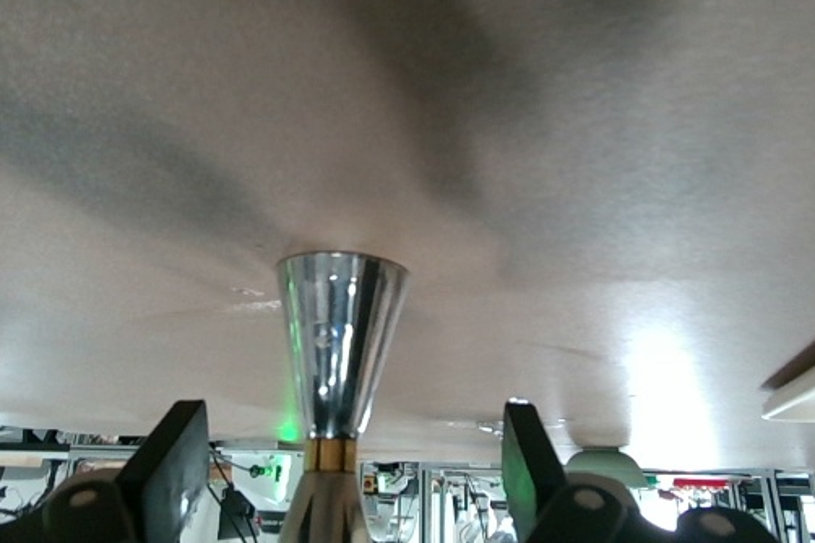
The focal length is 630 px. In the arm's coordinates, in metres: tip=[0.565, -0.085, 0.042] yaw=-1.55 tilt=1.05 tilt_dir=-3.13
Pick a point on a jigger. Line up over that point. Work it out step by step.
Jigger: at (343, 298)
Going straight down, the gripper lands at: (355, 388)
Offset right in the picture ≈ -0.004 m
Offset up in the picture ≈ 0.008 m
Picture right, in the arm's axes = (cos(yaw), sin(yaw)) = (cos(-1.55), sin(-1.55)) = (0.021, -1.000)
Picture up, in the arm's axes = (-sin(yaw), cos(yaw)) = (1.000, 0.021)
Move = offset right * picture right + offset up * picture up = -0.004 * (0.021, -1.000) + 0.008 * (1.000, 0.021) = (0.008, 0.004) m
New position = tip + move = (0.565, -0.085) + (0.008, 0.004) = (0.573, -0.081) m
Length of the move = sqrt(0.008^2 + 0.004^2) = 0.009 m
Lined up before moving (within 0.02 m)? 0.009 < 0.02, so yes
